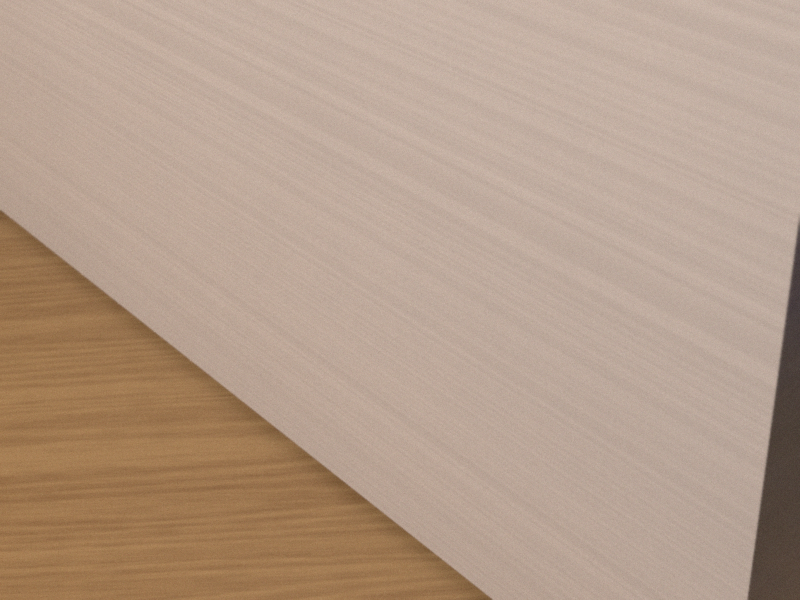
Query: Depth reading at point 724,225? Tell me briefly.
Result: Depth: 16.8 centimeters.
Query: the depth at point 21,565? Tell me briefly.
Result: 27.9 centimeters, roughly.
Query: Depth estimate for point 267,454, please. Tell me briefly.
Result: Roughly 30.3 centimeters.
